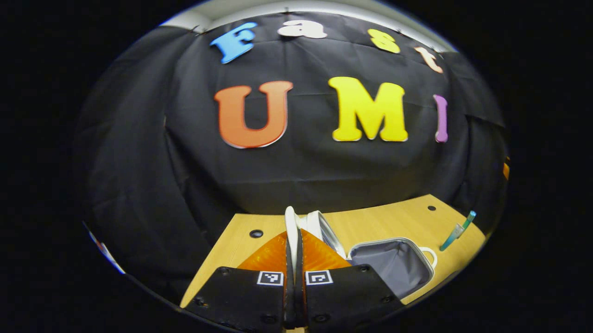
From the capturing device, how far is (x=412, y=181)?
0.568 m

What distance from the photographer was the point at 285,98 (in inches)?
18.63

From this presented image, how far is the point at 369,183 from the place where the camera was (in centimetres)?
55.9

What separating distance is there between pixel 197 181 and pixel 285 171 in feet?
1.296

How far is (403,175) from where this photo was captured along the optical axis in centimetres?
55.2

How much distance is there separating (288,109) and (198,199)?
57.8 centimetres

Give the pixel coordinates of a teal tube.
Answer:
(457, 231)

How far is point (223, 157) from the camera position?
0.519 meters

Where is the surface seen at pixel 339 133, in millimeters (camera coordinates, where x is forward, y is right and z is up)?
(502, 158, 142)

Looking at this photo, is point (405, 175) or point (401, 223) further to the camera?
point (405, 175)

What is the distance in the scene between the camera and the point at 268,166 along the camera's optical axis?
535 mm

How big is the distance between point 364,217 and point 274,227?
1.201ft

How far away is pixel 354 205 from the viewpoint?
0.594 meters

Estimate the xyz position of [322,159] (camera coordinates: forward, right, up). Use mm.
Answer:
(527, 97, 37)

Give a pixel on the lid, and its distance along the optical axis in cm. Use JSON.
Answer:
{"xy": [292, 226], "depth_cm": 12.7}

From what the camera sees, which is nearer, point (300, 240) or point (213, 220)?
point (300, 240)

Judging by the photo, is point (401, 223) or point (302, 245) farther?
point (401, 223)

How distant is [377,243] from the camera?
31.1cm

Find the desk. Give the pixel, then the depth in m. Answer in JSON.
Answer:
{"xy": [402, 218], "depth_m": 0.468}

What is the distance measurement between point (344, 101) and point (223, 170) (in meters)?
0.555
